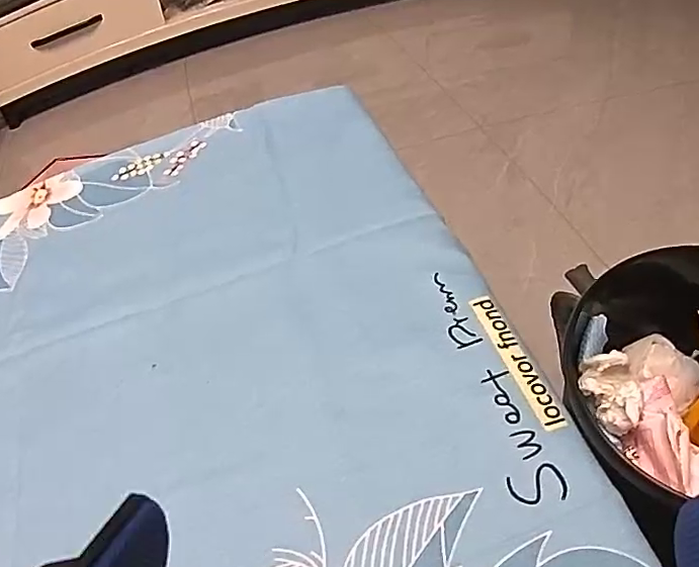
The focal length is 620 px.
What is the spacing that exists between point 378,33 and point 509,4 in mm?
451

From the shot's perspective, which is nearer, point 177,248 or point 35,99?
point 177,248

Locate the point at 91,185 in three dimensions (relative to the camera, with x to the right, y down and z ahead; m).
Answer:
(-0.262, -0.101, 0.588)

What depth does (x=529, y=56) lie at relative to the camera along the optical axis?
1.543 meters

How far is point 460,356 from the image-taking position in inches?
14.72

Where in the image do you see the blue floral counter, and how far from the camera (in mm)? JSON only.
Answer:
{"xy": [202, 361], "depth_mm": 405}

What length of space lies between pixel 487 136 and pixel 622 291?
943 millimetres

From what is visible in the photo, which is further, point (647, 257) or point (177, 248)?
point (177, 248)

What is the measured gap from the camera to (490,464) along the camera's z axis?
0.320 metres

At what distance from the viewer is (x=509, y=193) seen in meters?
1.137

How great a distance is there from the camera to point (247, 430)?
363 millimetres

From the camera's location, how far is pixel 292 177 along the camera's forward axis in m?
0.534

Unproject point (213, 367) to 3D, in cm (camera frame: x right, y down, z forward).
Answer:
(-9.0, 5.4, 40.0)

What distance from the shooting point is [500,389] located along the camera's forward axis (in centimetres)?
35.1

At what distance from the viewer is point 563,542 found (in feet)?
0.920

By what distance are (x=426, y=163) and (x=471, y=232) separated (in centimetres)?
23.6

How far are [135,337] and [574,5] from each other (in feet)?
6.097

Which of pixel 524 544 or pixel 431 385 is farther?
pixel 431 385
